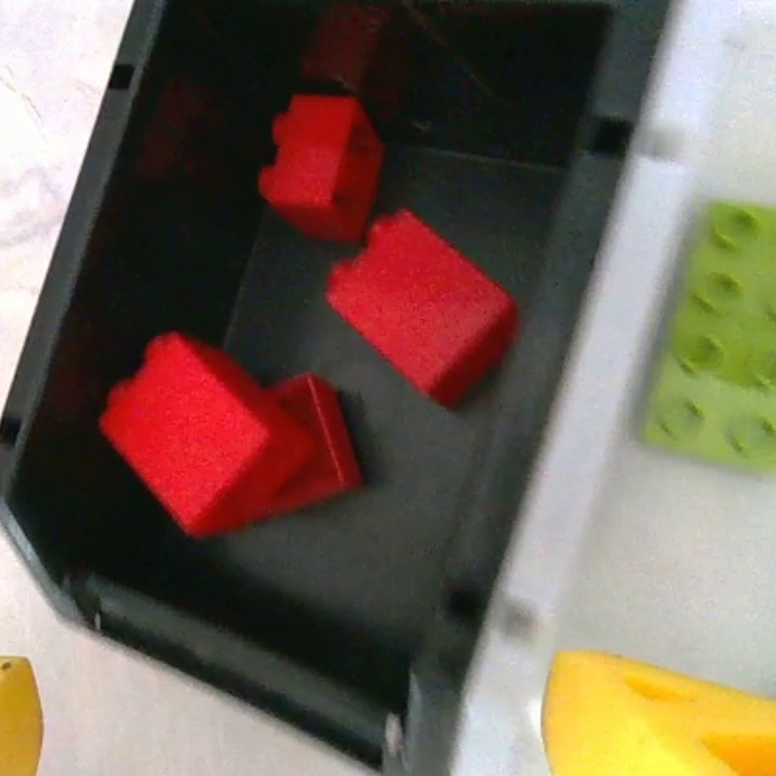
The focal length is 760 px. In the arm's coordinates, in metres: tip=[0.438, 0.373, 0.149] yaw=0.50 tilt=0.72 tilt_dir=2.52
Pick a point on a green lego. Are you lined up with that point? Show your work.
Green lego: pixel (763, 271)
Where the gripper would land if lowered vertically: (454, 609)
Error right in the picture ~ 0.081 m
Error up in the picture ~ 0.082 m
Picture right, in the arm's axes = (cos(yaw), sin(yaw)) = (cos(0.50), sin(0.50)) = (0.878, 0.479)
Picture up, in the arm's axes = (-sin(yaw), cos(yaw)) = (-0.479, 0.878)
Move = error right * picture right + error up * picture up = 0.081 * (0.878, 0.479) + 0.082 * (-0.479, 0.878) = (0.032, 0.111) m
New position = tip + move = (0.438, 0.373) + (0.032, 0.111) = (0.470, 0.484) m
Length of the move = sqrt(0.032**2 + 0.111**2) = 0.116 m
Lined up (within 0.02 m)? 0.116 >= 0.02, so no
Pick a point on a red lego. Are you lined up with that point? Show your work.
Red lego: pixel (425, 307)
Where the gripper would land if lowered vertically: (454, 609)
Error right in the picture ~ 0.002 m
Error up in the picture ~ 0.076 m
Picture right, in the arm's axes = (cos(yaw), sin(yaw)) = (cos(0.50), sin(0.50)) = (0.878, 0.479)
Picture up, in the arm's axes = (-sin(yaw), cos(yaw)) = (-0.479, 0.878)
Move = error right * picture right + error up * picture up = 0.002 * (0.878, 0.479) + 0.076 * (-0.479, 0.878) = (-0.035, 0.068) m
New position = tip + move = (0.438, 0.373) + (-0.035, 0.068) = (0.403, 0.441) m
Length of the move = sqrt((-0.035)**2 + 0.068**2) = 0.076 m
Lined up (within 0.02 m)? 0.076 >= 0.02, so no
